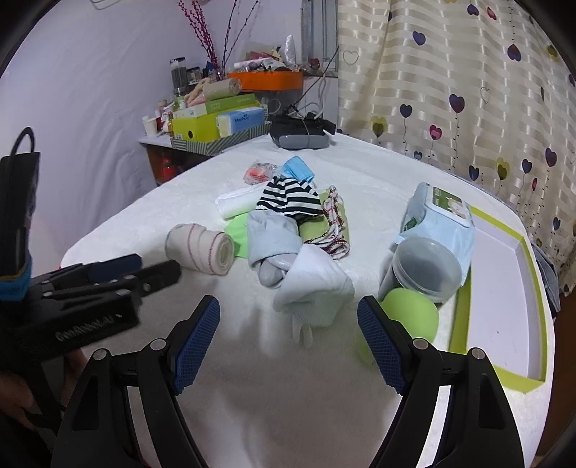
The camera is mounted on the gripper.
distance from the green cup at (410, 317) to the white sock at (317, 286): 73 mm
distance from the grey sock at (272, 239) to the striped hat at (290, 198): 53 mm
distance from the white table at (252, 378) to the point at (325, 135): 528 mm
